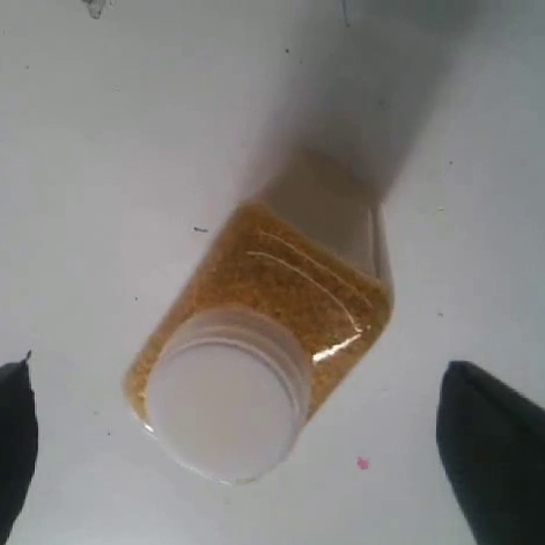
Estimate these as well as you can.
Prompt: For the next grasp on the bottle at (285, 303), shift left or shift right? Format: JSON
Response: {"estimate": "right"}

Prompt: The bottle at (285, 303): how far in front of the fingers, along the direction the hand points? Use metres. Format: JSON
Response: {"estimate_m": 0.038}

